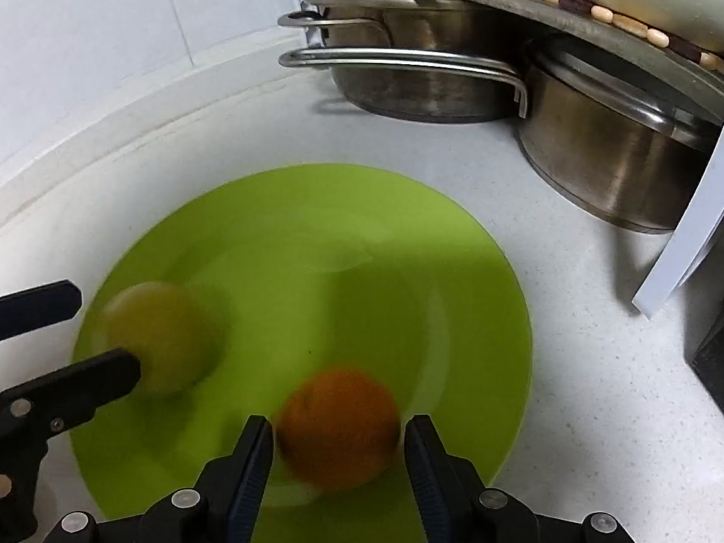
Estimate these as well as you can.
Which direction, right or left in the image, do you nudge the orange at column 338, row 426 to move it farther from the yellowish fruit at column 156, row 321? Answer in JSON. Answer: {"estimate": "right"}
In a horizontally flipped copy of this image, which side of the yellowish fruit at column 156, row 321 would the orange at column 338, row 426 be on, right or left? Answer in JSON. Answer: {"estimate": "left"}
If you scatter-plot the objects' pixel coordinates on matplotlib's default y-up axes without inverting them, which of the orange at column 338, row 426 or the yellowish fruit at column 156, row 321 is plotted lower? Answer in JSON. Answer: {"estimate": "the yellowish fruit"}
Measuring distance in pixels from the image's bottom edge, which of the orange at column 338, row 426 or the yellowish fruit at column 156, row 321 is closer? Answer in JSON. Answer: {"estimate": "the orange"}
